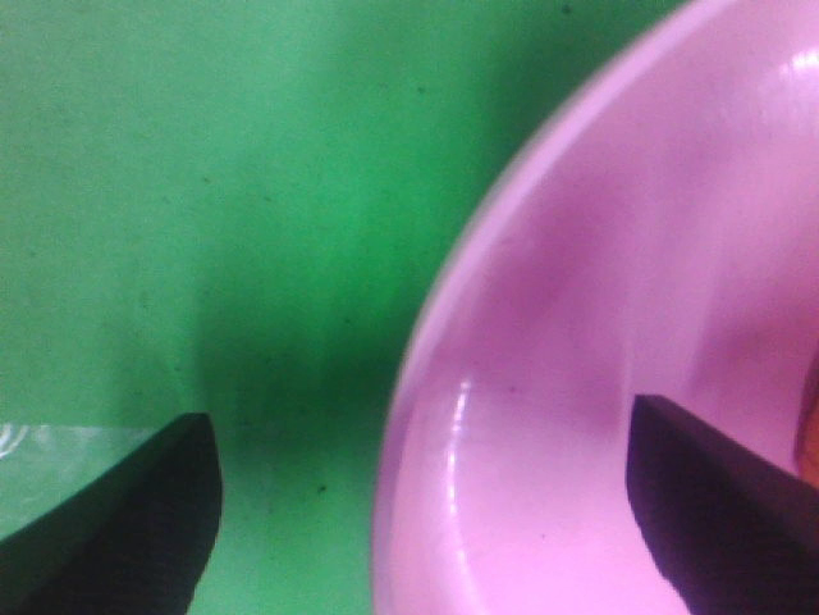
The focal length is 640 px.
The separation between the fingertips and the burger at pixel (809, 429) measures 0.088 m.
